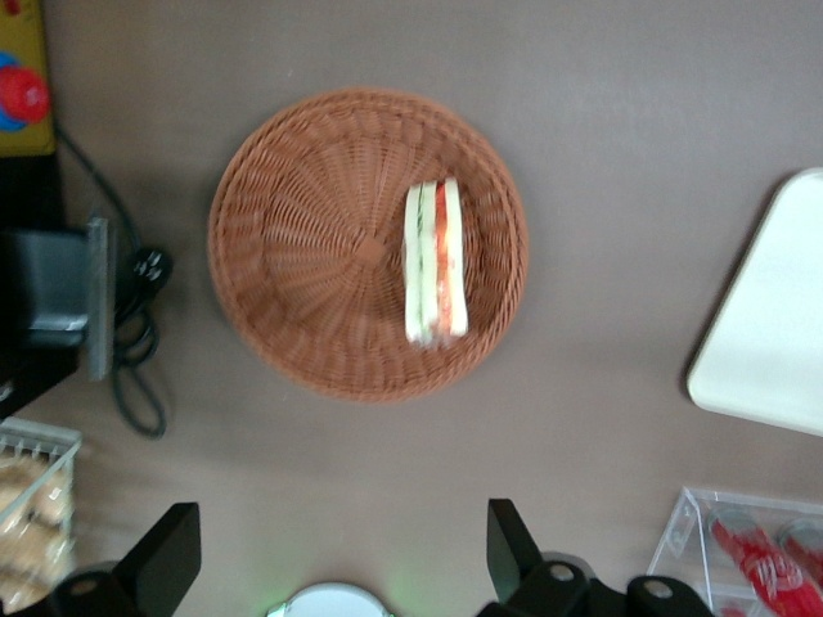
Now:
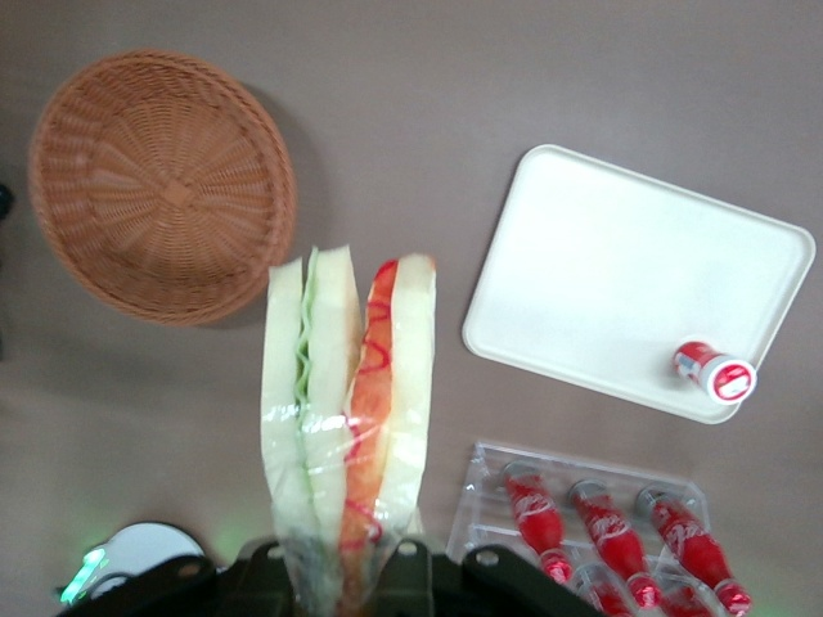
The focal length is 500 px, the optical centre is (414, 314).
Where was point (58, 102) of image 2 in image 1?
[246, 156]
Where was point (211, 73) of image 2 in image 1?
[433, 113]
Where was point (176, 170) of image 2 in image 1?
[372, 223]
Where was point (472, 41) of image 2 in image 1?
[737, 45]
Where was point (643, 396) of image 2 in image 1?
out of view
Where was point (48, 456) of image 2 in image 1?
[218, 526]
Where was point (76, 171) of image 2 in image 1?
[252, 232]
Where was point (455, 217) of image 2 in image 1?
[690, 258]
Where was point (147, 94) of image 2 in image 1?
[339, 137]
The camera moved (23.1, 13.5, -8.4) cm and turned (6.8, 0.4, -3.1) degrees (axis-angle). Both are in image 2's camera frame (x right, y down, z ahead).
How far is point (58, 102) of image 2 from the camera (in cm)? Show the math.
Match in image 1: (246, 156)
Lens distortion: small
Corrected for the turn = (246, 156) rotated by (-6.8, -0.4, 3.1) degrees = (254, 210)
Disparity in x = 254 - 58 = 196 px
Pixels from centre = 254 - 414 = -160 px
Depth = (focal length × move right - pixels from centre × move ahead) / disparity = (500 × 23.1 - (-160) × (-8.4)) / 196 = (11550 - 1344) / 196 = 10206 / 196 = 52.1 cm
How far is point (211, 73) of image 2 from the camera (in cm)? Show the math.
Match in image 1: (433, 113)
Lens distortion: small
Corrected for the turn = (433, 113) rotated by (-6.8, -0.4, 3.1) degrees = (438, 180)
Disparity in x = 438 - 211 = 227 px
Pixels from centre = 438 - 414 = 24 px
Depth = (focal length × move right - pixels from centre × move ahead) / disparity = (500 × 23.1 - 24 × (-8.4)) / 227 = (11550 - (-201.6)) / 227 = 11751.6 / 227 = 51.8 cm
